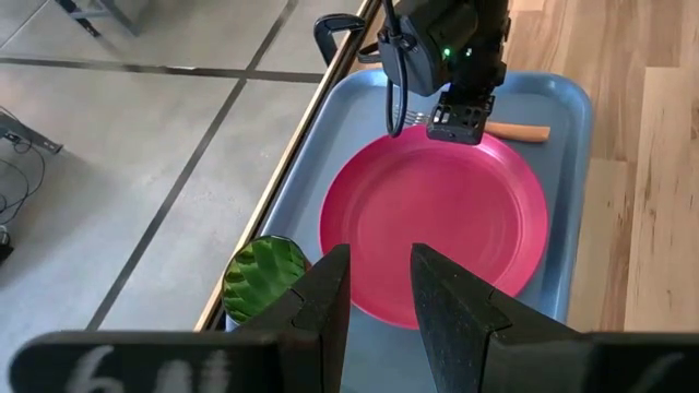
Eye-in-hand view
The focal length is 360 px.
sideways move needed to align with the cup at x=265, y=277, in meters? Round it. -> About 0.10 meters left, I think.
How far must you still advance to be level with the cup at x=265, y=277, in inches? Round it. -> 9 inches or so.
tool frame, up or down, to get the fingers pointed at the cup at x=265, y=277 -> Move the gripper down.
